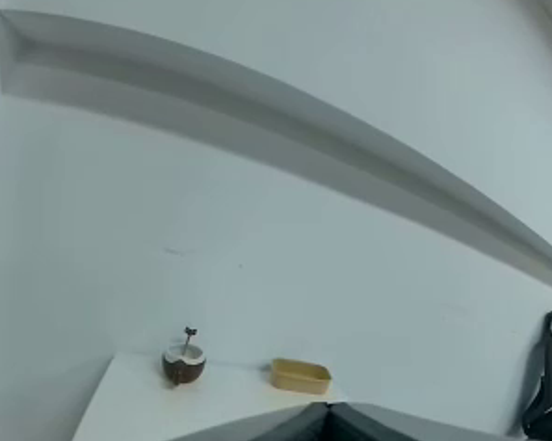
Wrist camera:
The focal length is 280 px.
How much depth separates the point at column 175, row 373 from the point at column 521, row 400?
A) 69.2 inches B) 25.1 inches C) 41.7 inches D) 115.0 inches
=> B
